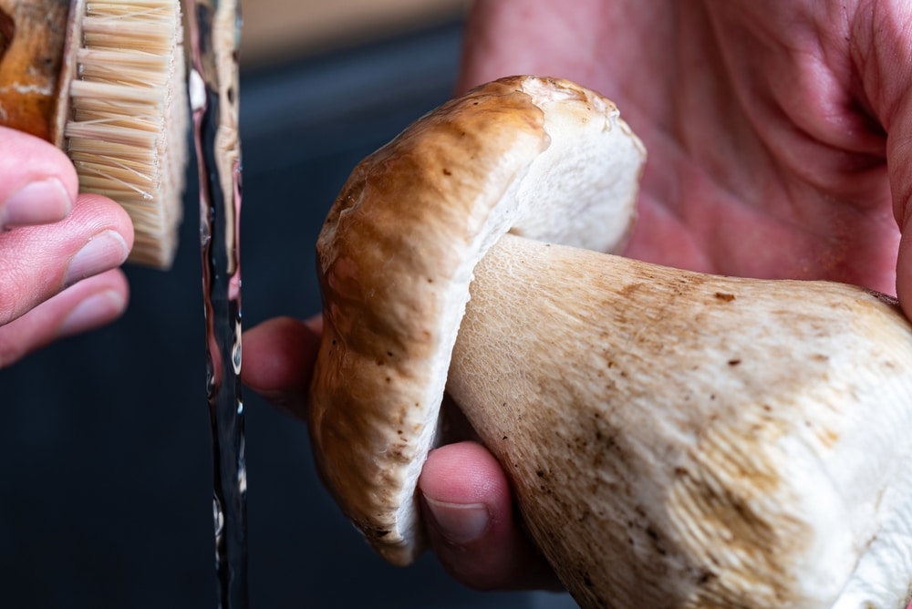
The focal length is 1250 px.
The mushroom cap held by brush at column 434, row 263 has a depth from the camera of 8.1 inches.
